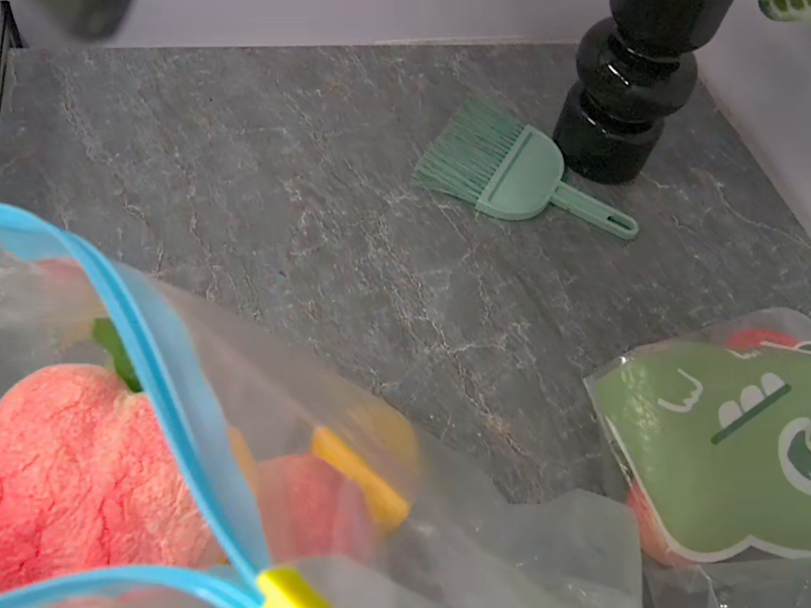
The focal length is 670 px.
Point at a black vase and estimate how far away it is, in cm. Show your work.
Pixel: (633, 86)
Endpoints: (585, 35), (694, 86)
Apparent size = sqrt((694 - 585)**2 + (86 - 35)**2) = 120 px
True size ~ 9.9 cm
Distance = focal length * true size / apparent size = 670 * 9.9 / 120 = 55.3 cm
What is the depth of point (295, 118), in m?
0.60
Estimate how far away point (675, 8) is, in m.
0.49
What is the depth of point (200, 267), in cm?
49.8
